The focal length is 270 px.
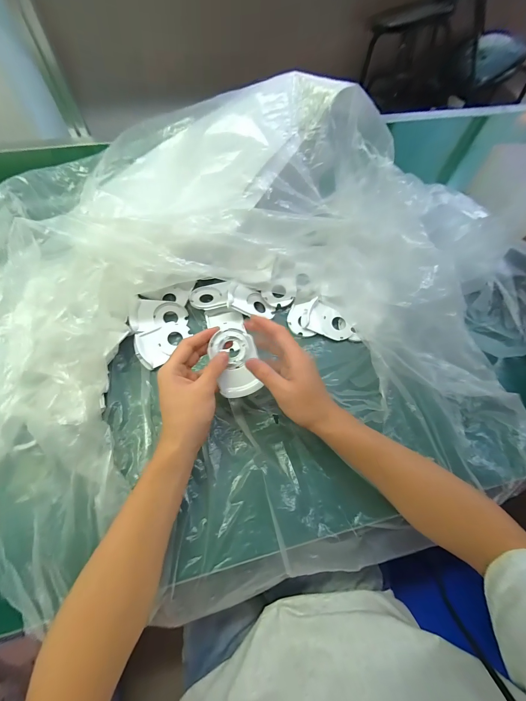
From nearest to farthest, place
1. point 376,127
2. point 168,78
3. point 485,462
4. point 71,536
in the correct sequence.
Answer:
point 71,536, point 485,462, point 376,127, point 168,78

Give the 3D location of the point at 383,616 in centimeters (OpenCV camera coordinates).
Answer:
(14.7, 32.6, 32.8)

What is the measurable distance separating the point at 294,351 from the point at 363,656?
354mm

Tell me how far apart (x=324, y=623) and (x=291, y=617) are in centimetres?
4.1

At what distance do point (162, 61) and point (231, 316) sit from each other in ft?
3.66

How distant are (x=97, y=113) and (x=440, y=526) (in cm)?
151.7

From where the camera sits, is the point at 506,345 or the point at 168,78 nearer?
the point at 506,345

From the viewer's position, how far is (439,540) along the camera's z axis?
0.30m

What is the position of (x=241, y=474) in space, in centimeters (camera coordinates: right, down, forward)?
(-2.7, 15.3, 33.1)

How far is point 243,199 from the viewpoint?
414 mm

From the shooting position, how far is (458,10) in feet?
3.86

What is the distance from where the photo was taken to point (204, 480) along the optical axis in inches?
13.07

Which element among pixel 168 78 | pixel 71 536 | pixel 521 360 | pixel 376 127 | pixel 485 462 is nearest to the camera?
pixel 71 536

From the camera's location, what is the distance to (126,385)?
1.266 feet

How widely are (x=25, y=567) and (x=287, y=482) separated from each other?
286 mm

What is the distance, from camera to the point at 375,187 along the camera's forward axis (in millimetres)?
427

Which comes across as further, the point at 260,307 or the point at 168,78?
the point at 168,78

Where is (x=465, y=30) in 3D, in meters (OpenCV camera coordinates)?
(0.855, -1.346, 1.216)

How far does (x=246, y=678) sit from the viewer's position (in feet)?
1.03

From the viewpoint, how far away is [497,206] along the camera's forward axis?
575 mm

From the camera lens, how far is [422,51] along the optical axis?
130.0 cm

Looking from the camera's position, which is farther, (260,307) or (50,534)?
(260,307)

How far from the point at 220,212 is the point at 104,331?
8.91 inches
